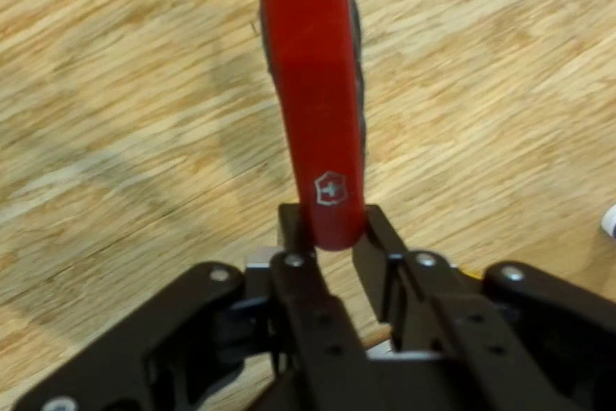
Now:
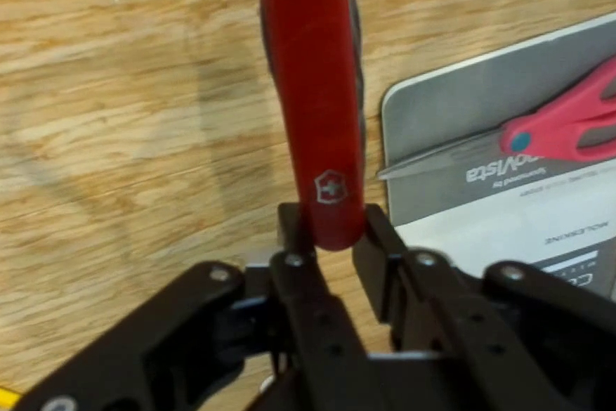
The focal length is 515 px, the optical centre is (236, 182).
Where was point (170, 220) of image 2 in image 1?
[557, 47]
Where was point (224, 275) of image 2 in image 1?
on the gripper
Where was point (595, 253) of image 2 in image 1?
out of view
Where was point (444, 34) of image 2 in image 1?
out of view
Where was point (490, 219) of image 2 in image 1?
out of view
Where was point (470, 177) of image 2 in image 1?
out of view
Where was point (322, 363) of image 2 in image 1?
on the gripper
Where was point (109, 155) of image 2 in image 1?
out of view
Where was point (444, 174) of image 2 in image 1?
out of view
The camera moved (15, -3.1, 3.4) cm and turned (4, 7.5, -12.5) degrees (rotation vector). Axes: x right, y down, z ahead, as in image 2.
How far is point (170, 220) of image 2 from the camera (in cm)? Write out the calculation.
Match in image 1: (557, 47)
Lens distortion: small
Without the rotation = (557, 47) rotated by (-4, -7.5, 12.5) degrees = (483, 152)
Disparity in x = 483 - 170 = 313 px
Pixels from centre = 483 - 236 = 247 px
Depth = (focal length × move right - pixels from centre × move ahead) / disparity = (515 × 15 - 247 × 3.4) / 313 = (7725 - 839.8) / 313 = 6885.2 / 313 = 22.0 cm
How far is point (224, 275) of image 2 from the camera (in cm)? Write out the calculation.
Match in image 1: it moves with the camera, so can't triangulate
Depth by eye ≈ 11.9 cm
